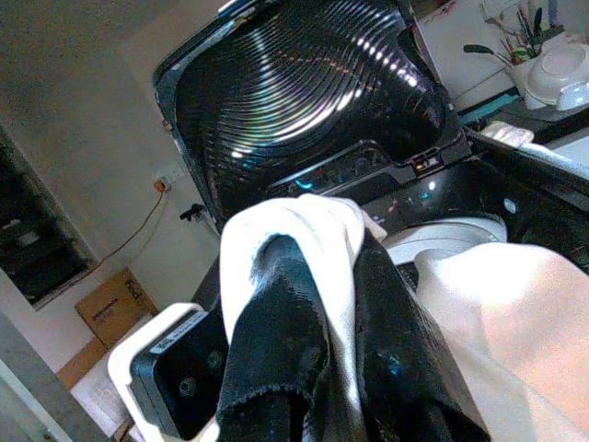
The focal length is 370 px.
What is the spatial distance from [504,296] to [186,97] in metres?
0.72

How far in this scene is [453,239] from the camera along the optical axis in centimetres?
61.5

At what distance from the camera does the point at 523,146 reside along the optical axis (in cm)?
51.6

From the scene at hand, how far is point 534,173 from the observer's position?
0.48 metres

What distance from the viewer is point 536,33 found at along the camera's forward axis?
3.871ft

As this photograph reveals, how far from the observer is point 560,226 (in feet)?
1.35

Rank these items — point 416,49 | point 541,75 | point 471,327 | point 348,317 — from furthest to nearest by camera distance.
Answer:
point 541,75 → point 416,49 → point 471,327 → point 348,317

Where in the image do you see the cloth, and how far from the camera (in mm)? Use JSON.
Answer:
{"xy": [295, 229], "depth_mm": 75}

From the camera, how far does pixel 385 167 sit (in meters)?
0.66

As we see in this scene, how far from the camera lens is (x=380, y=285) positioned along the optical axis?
68mm

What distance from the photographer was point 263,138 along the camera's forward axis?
734mm

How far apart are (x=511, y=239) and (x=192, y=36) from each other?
626 mm

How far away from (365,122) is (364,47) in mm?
121

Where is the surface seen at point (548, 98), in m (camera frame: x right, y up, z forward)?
(0.774, 0.360, 1.126)

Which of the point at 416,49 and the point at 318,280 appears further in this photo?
the point at 416,49

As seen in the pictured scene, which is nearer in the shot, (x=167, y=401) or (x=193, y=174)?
(x=167, y=401)

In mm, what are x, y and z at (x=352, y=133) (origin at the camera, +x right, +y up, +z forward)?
(106, 149, 673)
